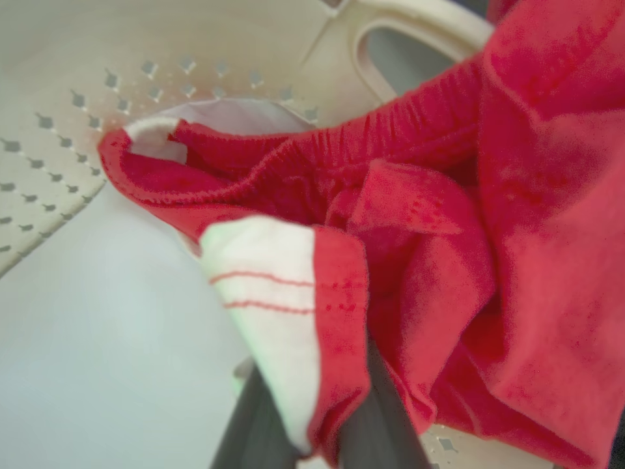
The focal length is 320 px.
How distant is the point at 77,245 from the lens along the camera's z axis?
0.531 feet

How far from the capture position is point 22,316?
14.9cm

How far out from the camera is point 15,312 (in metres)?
0.148

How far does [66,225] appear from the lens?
0.528ft

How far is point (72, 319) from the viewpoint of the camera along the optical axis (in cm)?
15.7

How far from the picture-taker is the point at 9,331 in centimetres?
14.6

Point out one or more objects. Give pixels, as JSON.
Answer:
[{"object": "clothing", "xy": [479, 260]}]

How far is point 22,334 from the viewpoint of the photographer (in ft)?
0.485
